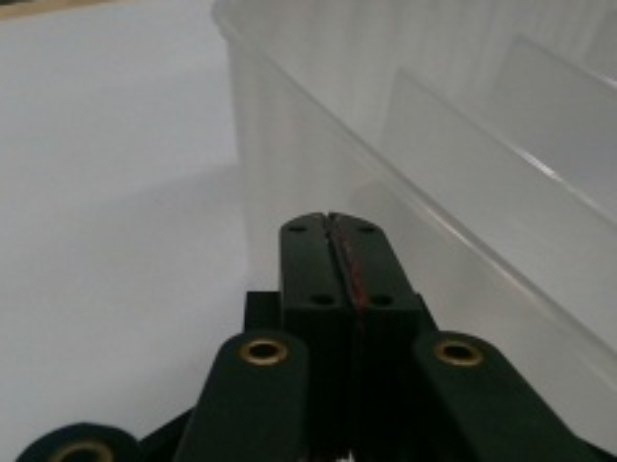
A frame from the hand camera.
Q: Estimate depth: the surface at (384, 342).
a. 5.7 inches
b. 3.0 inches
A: b
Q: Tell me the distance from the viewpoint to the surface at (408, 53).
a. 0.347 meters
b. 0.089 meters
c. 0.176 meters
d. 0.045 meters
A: c
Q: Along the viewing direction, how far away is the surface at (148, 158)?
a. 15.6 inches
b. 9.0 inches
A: b
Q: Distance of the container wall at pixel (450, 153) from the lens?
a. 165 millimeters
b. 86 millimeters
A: a
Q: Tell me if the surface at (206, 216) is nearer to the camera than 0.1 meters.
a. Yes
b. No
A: b
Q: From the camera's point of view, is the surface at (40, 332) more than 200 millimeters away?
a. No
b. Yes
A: a
